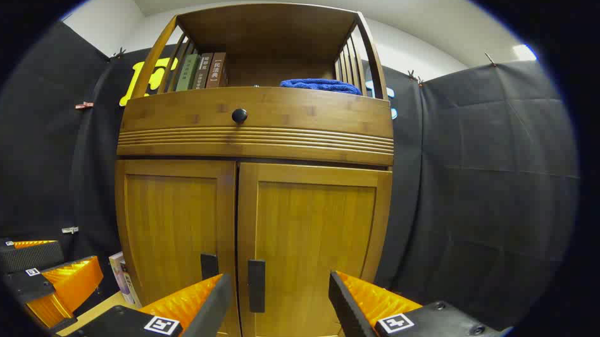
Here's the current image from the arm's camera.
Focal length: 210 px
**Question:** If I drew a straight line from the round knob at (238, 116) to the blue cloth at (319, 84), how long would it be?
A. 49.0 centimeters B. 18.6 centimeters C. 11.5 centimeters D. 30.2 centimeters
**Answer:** D

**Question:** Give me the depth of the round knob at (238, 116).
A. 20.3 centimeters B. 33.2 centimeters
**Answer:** B

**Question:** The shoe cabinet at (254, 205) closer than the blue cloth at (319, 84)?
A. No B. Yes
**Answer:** B

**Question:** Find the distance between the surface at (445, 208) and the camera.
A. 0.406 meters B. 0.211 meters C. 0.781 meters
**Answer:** C

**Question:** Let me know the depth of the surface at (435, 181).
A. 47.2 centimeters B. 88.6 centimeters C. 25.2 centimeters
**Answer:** B

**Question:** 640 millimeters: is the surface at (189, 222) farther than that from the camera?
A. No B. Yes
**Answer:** A

